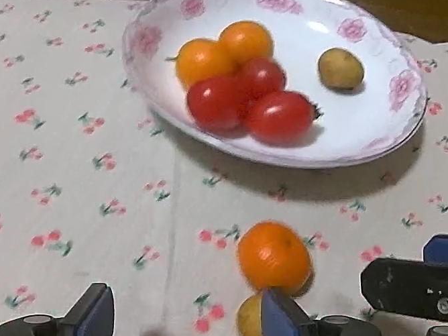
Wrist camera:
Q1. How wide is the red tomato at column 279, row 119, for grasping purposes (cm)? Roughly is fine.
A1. 3

